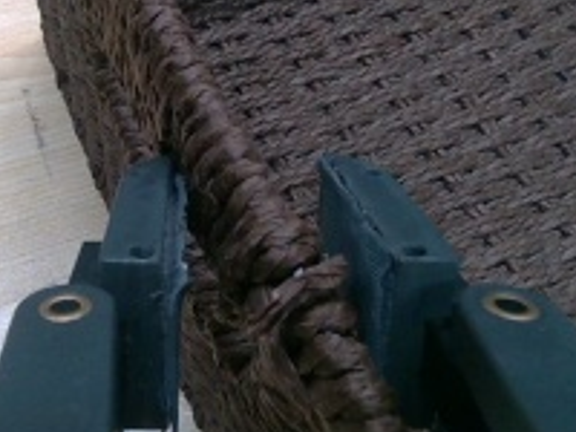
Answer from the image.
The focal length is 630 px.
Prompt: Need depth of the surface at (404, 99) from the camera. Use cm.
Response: roughly 23.7 cm

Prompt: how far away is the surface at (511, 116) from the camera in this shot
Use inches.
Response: roughly 9.5 in

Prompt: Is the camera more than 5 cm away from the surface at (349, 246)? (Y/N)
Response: Y

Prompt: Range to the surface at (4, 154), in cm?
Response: roughly 21.2 cm

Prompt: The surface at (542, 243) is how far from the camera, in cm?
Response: roughly 21.7 cm

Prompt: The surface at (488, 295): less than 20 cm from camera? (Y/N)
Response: Y

